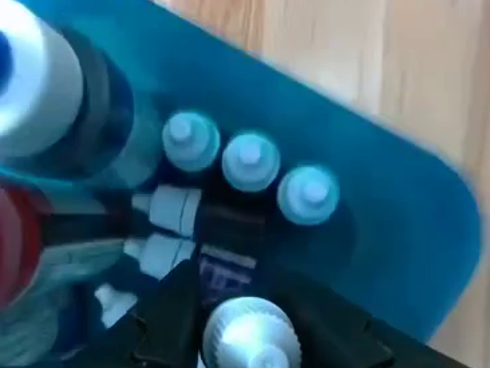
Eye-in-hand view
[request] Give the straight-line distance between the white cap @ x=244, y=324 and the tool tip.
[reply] Looks like 3.6 centimeters.
